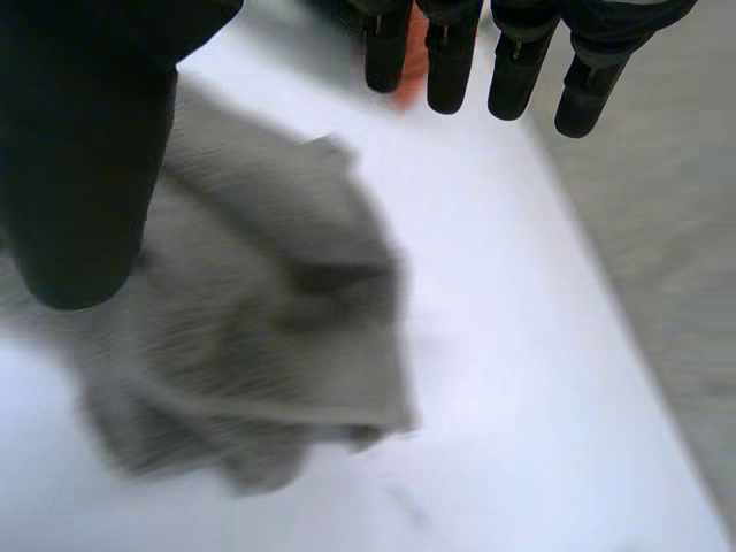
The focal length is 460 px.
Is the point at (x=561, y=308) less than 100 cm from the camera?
yep
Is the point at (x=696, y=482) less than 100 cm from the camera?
yep
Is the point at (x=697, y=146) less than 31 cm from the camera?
nope
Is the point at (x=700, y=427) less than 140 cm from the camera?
yep
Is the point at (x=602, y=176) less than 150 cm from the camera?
yep
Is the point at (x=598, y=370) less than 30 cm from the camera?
nope
